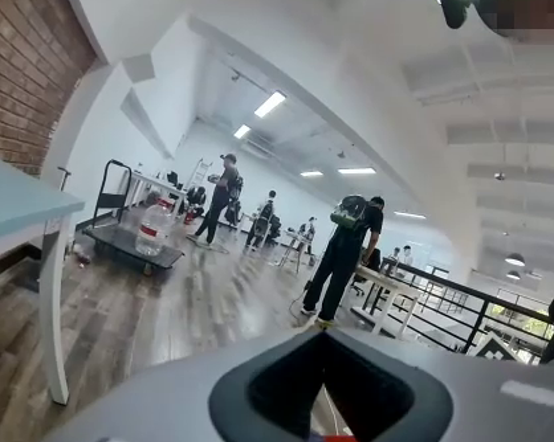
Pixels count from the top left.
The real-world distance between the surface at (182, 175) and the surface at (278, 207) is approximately 3.27 meters.
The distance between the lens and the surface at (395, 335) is 2.12 meters.
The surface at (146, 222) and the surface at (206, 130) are 5.44 meters apart.
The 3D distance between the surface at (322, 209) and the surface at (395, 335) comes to 4.19 meters.
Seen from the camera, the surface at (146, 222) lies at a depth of 1.77 meters.
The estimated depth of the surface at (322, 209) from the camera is 5.85 meters.
